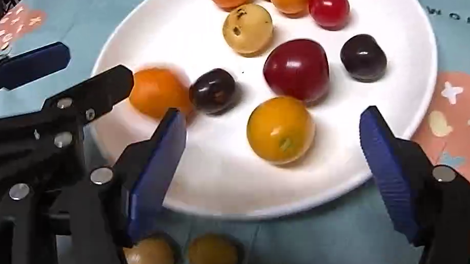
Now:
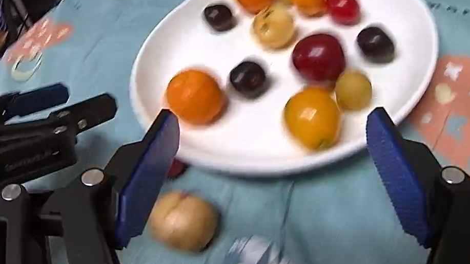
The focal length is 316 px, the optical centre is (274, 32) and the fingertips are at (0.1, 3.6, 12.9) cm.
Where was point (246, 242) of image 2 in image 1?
out of view
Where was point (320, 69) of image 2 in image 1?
[297, 84]
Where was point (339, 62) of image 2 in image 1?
[320, 76]
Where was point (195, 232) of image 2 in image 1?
out of view
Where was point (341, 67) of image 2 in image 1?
[322, 82]
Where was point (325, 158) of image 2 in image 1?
[301, 204]
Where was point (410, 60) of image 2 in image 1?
[403, 78]
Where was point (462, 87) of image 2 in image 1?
[460, 116]
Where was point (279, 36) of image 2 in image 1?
[252, 42]
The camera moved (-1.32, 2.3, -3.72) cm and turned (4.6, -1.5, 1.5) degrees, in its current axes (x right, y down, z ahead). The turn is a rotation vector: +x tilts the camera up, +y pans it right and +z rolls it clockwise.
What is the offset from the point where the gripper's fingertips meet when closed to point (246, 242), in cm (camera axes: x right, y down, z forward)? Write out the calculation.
Match in image 1: out of view, so can't triangulate
Depth by eye ≈ 15.3 cm
Right of the camera ≈ -1.7 cm
Down from the camera ≈ 12.2 cm
Offset = (right, down, depth) - fingertips = (-1.7, 12.2, 15.3) - (0.1, 3.6, 12.9) = (-1.8, 8.6, 2.4) cm
Between the fingers? no
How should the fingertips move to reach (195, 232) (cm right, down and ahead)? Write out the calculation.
Match in image 1: out of view, so can't triangulate
Depth by eye ≈ 14.6 cm
Right of the camera ≈ -4.5 cm
Down from the camera ≈ 11.1 cm
Offset = (right, down, depth) - fingertips = (-4.5, 11.1, 14.6) - (0.1, 3.6, 12.9) = (-4.6, 7.5, 1.7) cm
Between the fingers? no
